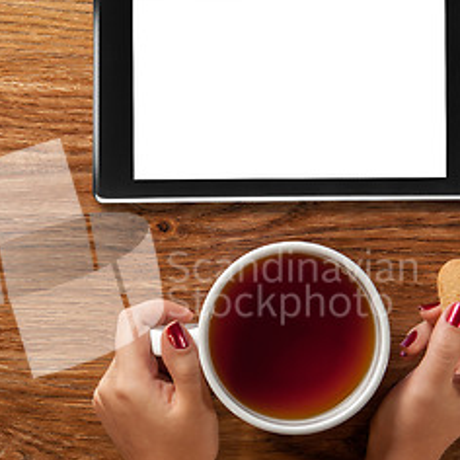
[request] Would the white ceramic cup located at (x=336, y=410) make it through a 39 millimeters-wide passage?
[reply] no
